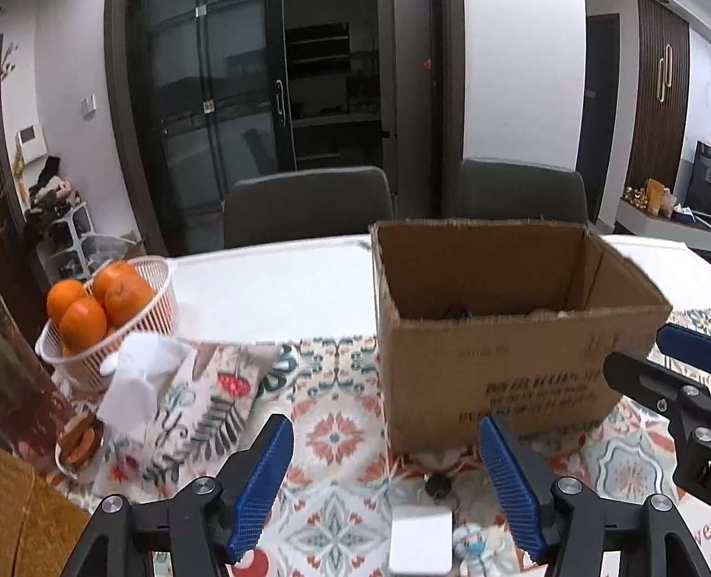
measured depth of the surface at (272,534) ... 21.2 cm
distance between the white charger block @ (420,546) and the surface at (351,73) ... 353.5 cm
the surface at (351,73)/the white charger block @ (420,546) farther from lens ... The surface at (351,73)
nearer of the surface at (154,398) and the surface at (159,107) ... The surface at (154,398)
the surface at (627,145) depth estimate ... 190.0 cm
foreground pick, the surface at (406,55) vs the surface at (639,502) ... The surface at (639,502)
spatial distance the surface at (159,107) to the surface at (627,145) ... 314.7 cm
